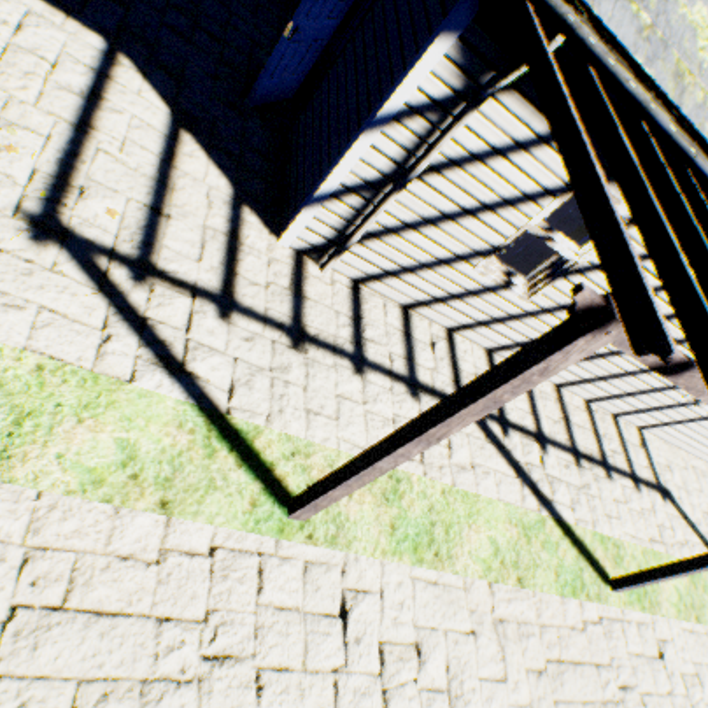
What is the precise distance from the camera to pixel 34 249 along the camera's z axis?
4518mm

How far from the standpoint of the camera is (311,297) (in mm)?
6304

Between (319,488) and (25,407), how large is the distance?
216 centimetres

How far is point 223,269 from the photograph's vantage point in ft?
18.7

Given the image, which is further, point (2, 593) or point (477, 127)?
point (477, 127)

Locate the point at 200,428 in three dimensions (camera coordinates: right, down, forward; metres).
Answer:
(-1.26, 0.63, 4.56)

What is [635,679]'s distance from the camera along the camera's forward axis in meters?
6.28

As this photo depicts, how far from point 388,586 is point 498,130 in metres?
4.33

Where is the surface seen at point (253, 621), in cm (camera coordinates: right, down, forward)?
(-74, 197, 394)

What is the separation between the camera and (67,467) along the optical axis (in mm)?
3765

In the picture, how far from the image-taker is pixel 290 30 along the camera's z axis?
6833mm

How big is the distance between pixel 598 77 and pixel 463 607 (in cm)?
496

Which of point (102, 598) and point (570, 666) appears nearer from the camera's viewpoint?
point (102, 598)

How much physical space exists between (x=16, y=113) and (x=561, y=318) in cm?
646

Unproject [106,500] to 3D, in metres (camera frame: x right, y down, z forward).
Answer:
(-1.72, 1.03, 3.79)

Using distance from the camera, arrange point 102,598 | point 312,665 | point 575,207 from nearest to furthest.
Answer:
point 102,598, point 312,665, point 575,207

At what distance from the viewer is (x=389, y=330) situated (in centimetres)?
690

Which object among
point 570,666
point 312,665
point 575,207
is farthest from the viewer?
point 575,207

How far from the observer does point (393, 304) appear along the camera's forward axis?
7243 millimetres

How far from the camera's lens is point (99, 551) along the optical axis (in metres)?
3.58

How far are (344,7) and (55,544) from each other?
697 cm

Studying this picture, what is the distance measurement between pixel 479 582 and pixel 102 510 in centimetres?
374

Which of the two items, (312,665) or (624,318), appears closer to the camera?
(624,318)
